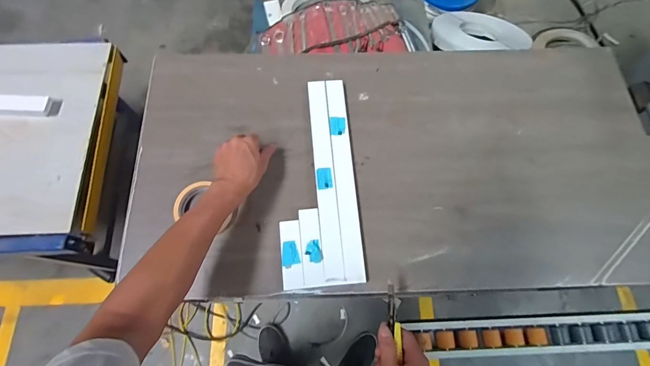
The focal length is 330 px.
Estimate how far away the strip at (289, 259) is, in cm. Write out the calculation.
Edges: (288, 220), (293, 290)
Real size ≈ 11.8 cm
Apparent size = √((293 - 288)² + (290 - 220)²) = 70 px
Depth = focal length · real size / apparent size = 330 · 11.8 / 70 = 55.6 cm
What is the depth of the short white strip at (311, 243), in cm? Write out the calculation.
Edges: (308, 209), (314, 287)
Real size ≈ 13.3 cm
Apparent size = √((314 - 308)² + (287 - 209)²) = 78 px
Depth = focal length · real size / apparent size = 330 · 13.3 / 78 = 56.3 cm
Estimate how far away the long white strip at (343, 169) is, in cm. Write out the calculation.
Edges: (333, 80), (356, 283)
Real size ≈ 37.9 cm
Apparent size = √((356 - 333)² + (283 - 80)²) = 204 px
Depth = focal length · real size / apparent size = 330 · 37.9 / 204 = 61.3 cm
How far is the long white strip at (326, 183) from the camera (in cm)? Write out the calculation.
Edges: (314, 81), (335, 283)
Real size ≈ 37.5 cm
Apparent size = √((335 - 314)² + (283 - 81)²) = 203 px
Depth = focal length · real size / apparent size = 330 · 37.5 / 203 = 61.0 cm
